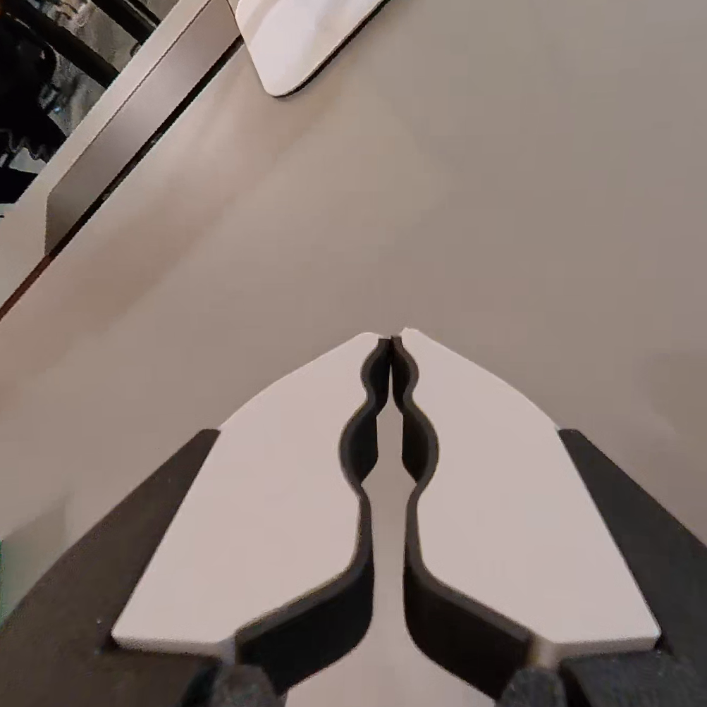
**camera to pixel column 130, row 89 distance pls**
54.5 centimeters

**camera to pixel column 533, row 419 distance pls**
9.5 centimeters

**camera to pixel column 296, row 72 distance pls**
35.0 centimeters

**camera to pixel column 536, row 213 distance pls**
20.3 centimeters

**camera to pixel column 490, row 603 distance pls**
6.5 centimeters

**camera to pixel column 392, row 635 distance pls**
17.6 centimeters

